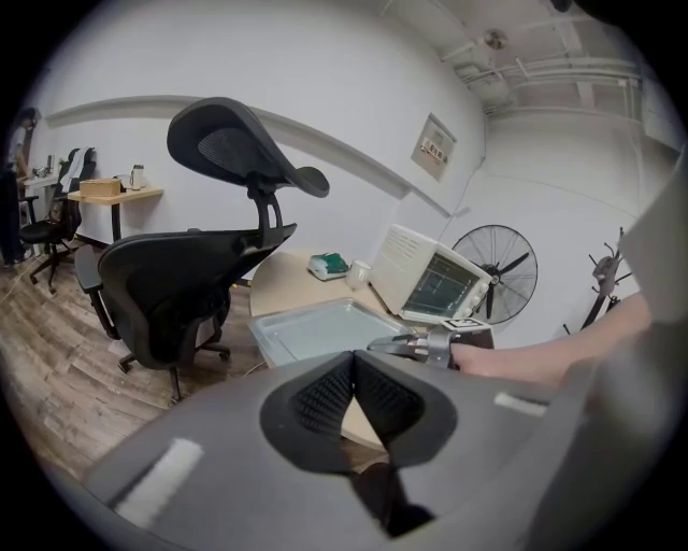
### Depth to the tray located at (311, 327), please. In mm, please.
Its depth is about 325 mm.

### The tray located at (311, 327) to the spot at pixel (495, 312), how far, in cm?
About 144 cm.

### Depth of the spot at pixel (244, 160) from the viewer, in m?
About 0.19 m from the camera.

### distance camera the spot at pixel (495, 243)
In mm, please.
Depth: 932 mm.

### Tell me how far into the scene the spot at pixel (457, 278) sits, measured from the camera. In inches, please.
21 in, roughly.

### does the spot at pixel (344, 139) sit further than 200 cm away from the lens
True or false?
false

